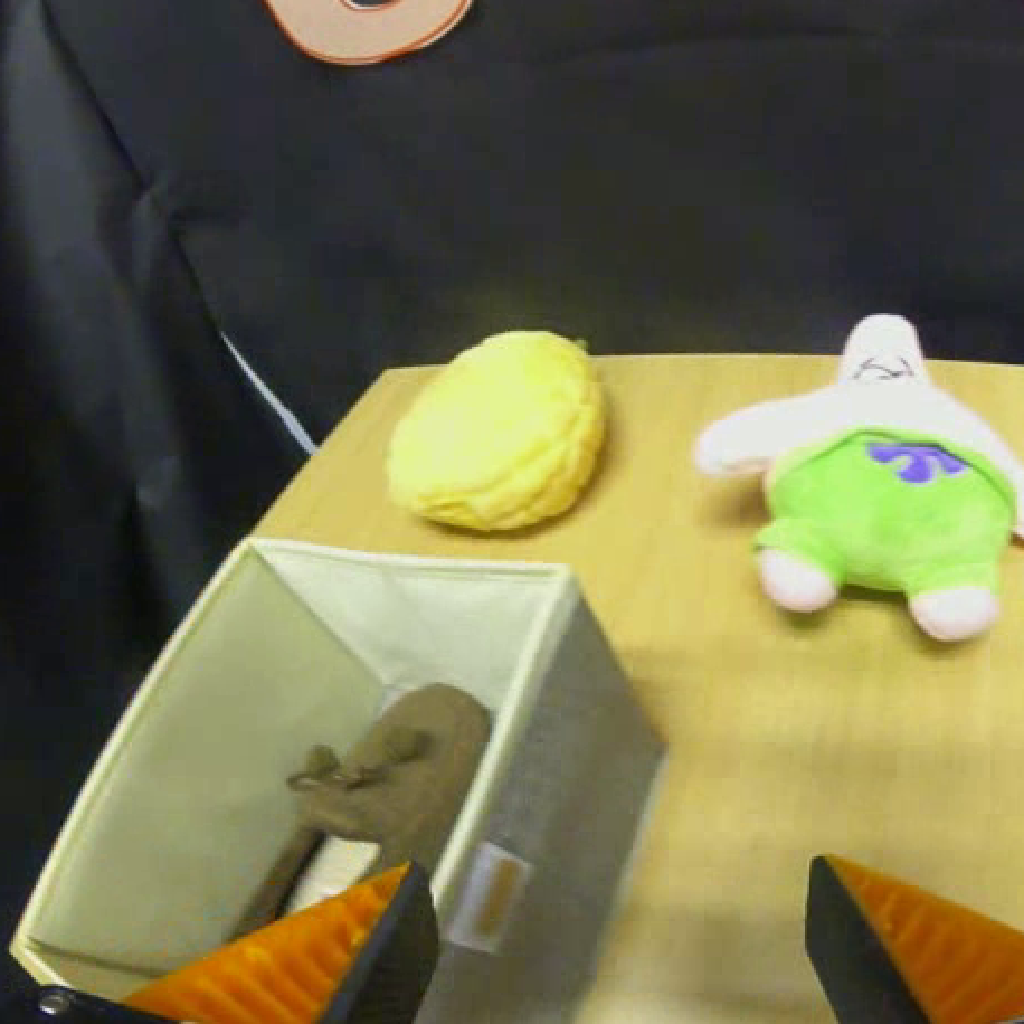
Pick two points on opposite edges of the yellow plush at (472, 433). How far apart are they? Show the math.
Real span ~ 14.7 cm
Opposite edges: (390, 433), (607, 433)
Span in pixels = 607 - 390 = 217 px
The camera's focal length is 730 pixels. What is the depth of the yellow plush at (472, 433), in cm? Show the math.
Distance from the camera = focal length * real span / span in pixels = 730 * 14.7 / 217 = 49.5 cm
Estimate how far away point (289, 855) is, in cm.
35.1
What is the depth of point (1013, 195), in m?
0.444
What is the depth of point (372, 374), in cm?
86.0
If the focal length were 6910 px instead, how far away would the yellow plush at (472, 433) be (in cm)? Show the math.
Distance from the camera = focal length * real span / span in pixels = 6910 * 14.7 / 217 = 468.1 cm
